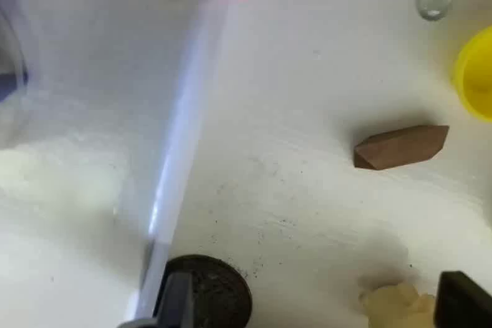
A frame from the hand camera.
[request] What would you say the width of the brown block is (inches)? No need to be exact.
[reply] 1 inch
